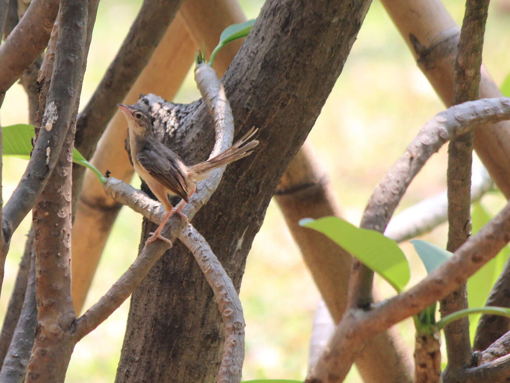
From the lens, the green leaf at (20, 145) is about 0.645 m away.
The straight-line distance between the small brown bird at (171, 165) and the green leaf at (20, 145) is 0.109 m.
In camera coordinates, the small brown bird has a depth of 0.670 m.
